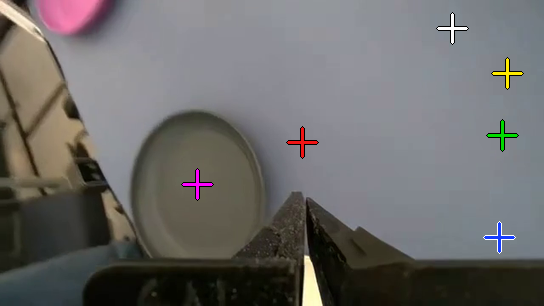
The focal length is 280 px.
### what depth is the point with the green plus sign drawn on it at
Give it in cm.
about 21.2 centimetres

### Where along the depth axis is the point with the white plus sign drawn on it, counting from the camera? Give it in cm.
about 22.9 centimetres

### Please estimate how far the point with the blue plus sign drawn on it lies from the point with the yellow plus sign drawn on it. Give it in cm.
about 12.7 centimetres

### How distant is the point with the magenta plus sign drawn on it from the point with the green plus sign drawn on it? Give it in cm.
about 29.9 centimetres

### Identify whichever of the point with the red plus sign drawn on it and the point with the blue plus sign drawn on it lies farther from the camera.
the point with the red plus sign drawn on it

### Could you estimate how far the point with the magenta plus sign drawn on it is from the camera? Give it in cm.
about 33.1 centimetres

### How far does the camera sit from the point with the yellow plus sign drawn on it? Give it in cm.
about 21.2 centimetres

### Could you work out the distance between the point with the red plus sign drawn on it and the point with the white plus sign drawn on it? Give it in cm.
about 16.2 centimetres

